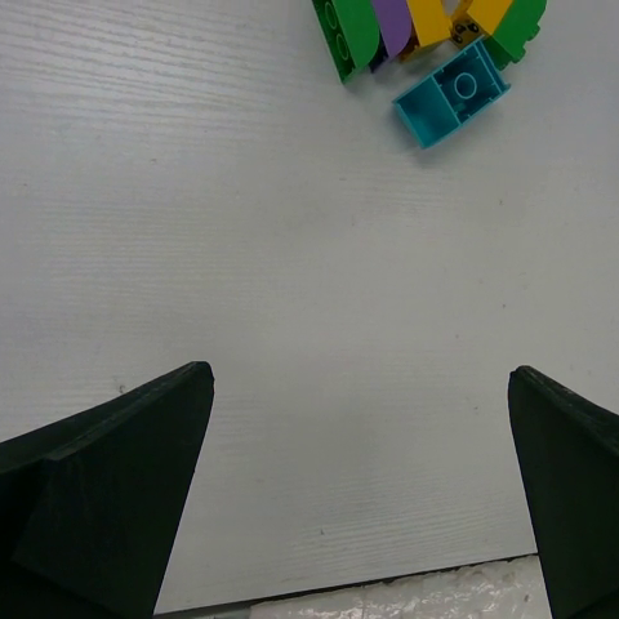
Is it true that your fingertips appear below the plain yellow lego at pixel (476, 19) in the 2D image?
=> yes
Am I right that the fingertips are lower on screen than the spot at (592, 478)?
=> no
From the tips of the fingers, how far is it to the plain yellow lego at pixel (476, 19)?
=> 22.4cm
